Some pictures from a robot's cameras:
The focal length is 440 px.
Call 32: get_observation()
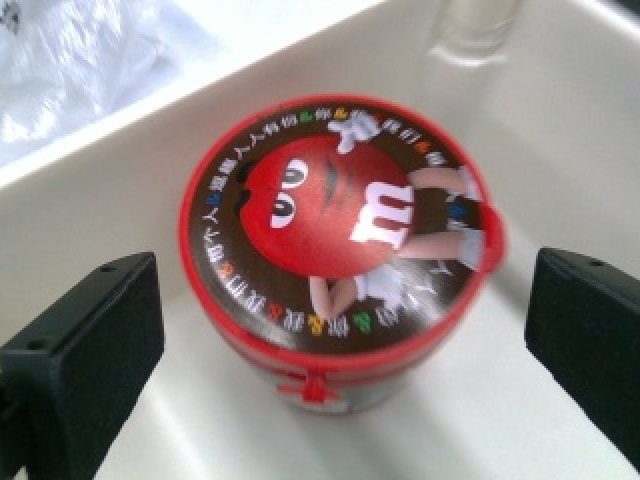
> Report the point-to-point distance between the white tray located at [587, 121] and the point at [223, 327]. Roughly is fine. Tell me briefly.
Approximately 12 centimeters.
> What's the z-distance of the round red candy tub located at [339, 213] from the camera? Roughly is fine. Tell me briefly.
Maybe 9 centimeters.
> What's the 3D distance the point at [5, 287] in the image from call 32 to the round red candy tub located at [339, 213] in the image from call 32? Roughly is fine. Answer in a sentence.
The distance is about 9 centimeters.
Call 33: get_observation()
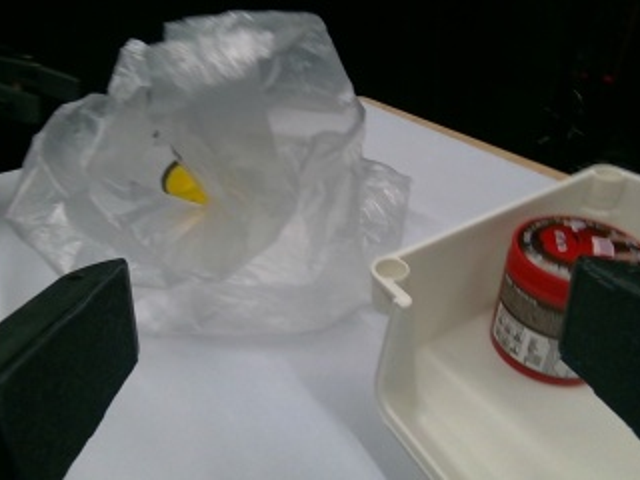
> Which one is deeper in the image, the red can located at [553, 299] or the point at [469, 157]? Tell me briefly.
the point at [469, 157]
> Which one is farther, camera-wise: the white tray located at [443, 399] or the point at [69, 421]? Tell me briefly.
Probably the white tray located at [443, 399].
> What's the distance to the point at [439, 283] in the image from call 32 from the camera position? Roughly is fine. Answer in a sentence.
Its depth is about 8 centimeters.
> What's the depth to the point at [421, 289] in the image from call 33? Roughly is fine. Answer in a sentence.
I'd say 25 centimeters.
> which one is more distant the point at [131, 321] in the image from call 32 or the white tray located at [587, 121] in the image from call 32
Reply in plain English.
Probably the white tray located at [587, 121] in the image from call 32.
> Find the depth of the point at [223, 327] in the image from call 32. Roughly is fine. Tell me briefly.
About 8 centimeters from the camera.
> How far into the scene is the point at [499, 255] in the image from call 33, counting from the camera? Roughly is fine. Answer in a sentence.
The depth is 27 centimeters.
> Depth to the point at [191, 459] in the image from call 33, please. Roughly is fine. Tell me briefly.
Looks like 22 centimeters.
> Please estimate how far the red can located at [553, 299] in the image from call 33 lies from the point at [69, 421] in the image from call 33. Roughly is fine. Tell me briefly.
Roughly 22 centimeters in a straight line.
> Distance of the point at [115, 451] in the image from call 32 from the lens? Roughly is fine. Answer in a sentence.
The camera is 14 centimeters from the point at [115, 451] in the image from call 32.
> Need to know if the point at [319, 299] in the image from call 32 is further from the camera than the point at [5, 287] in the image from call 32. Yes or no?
No.
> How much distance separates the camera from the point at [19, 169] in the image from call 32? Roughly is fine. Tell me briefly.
Maybe 9 centimeters.
